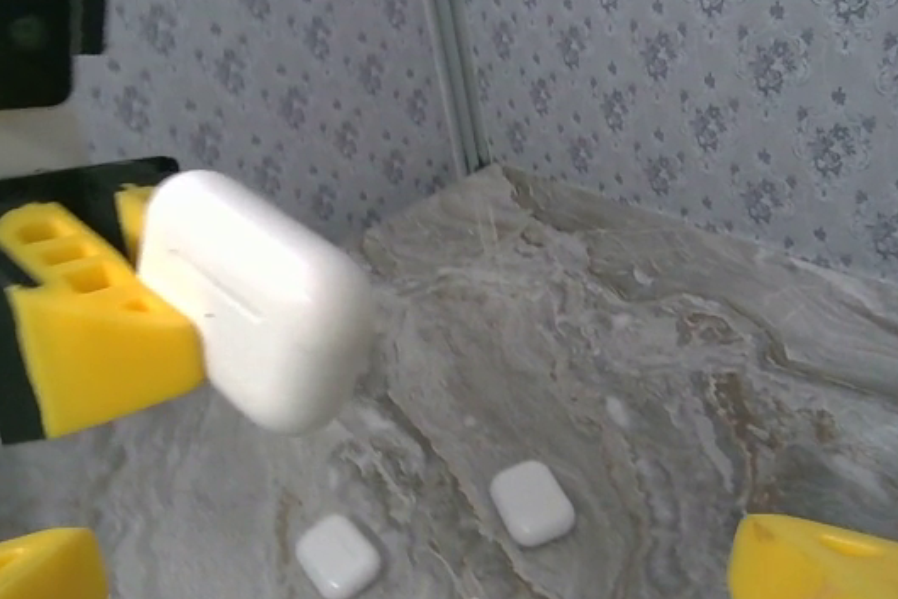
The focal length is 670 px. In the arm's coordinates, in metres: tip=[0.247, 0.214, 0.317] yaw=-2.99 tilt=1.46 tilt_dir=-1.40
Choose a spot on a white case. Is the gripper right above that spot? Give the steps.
White case: at (277, 301)
Where the gripper would land: below the image
Offset right in the image ≈ -0.023 m
Offset up in the image ≈ 0.046 m
Image right, in the arm's axes = (cos(yaw), sin(yaw)) = (cos(-2.99), sin(-2.99)) = (-0.989, -0.151)
Image up, in the arm's axes = (-sin(yaw), cos(yaw)) = (0.151, -0.989)
Move = offset right × image right + offset up × image up = -0.023 × (-0.989, -0.151) + 0.046 × (0.151, -0.989) = (0.030, -0.042) m
Goal = tip + move = (0.247, 0.214) + (0.030, -0.042) = (0.277, 0.172) m
Distance to move = √(0.030² + (-0.042)²) = 0.052 m
Lined up (within 0.02 m)? 0.052 ≥ 0.02, so no
